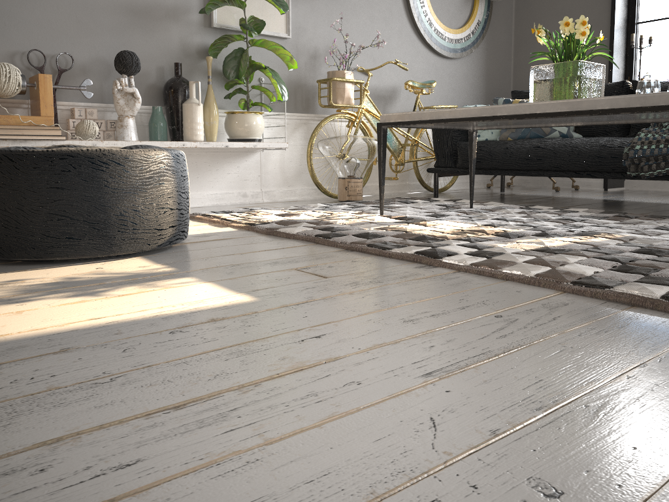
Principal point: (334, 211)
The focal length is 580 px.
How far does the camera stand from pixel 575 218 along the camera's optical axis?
2.64 meters

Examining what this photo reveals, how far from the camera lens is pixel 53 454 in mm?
626

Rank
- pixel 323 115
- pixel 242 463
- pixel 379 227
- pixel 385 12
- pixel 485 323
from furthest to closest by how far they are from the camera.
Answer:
1. pixel 385 12
2. pixel 323 115
3. pixel 379 227
4. pixel 485 323
5. pixel 242 463

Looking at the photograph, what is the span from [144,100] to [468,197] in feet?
7.52

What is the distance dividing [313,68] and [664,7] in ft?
118

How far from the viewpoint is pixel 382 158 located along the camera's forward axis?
2756mm

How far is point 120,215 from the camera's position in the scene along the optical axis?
1.74 meters

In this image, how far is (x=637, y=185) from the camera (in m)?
4.96

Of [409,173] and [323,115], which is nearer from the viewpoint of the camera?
[323,115]

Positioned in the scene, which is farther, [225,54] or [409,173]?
[409,173]

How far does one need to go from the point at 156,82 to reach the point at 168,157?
164cm

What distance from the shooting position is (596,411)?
28.5 inches

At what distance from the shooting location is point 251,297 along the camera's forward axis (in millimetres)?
1300

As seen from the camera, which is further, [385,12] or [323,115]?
[385,12]

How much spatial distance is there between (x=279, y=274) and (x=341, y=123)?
282 cm

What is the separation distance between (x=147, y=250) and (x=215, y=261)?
0.84 ft

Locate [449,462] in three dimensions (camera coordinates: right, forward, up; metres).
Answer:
(0.12, 0.61, -0.26)

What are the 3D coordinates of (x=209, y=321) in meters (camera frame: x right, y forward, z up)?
(-0.24, 1.12, -0.21)

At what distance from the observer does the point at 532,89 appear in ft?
7.94

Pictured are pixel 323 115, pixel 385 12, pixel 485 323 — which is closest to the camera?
pixel 485 323

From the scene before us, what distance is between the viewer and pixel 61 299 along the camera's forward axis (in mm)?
1295

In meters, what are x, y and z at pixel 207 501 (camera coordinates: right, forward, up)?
(-0.12, 0.54, -0.27)

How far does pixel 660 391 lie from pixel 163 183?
1499 millimetres
